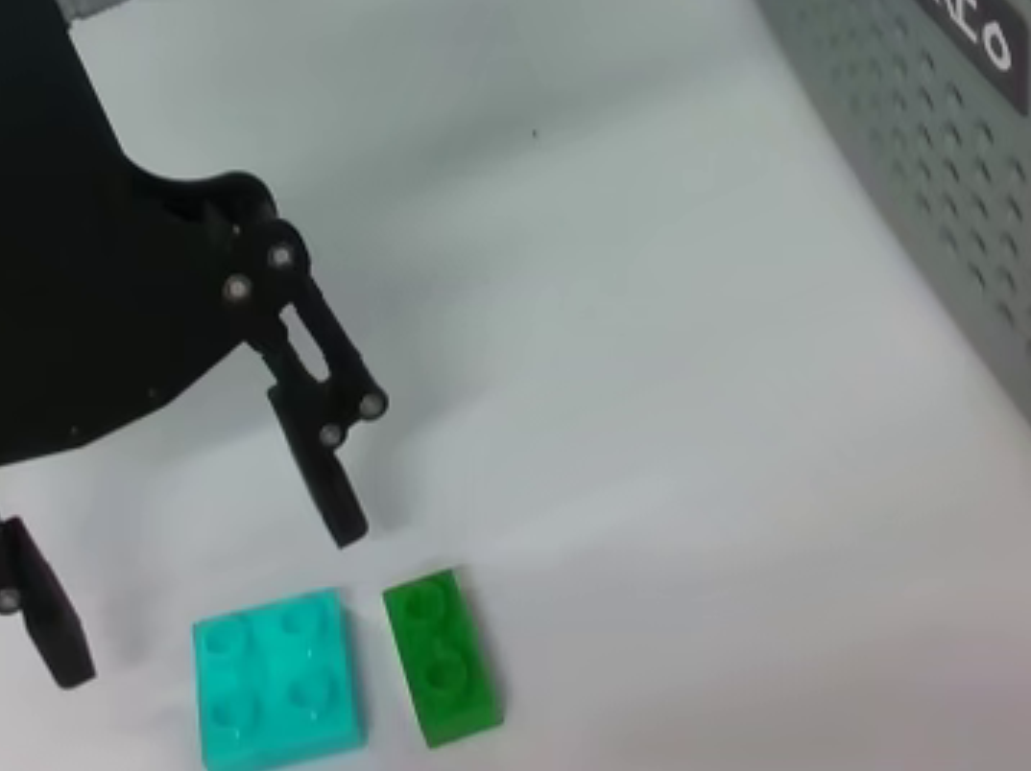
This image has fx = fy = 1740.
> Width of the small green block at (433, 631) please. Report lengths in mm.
15
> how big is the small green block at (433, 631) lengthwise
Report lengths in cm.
3.1
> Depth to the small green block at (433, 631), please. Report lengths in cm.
34.9
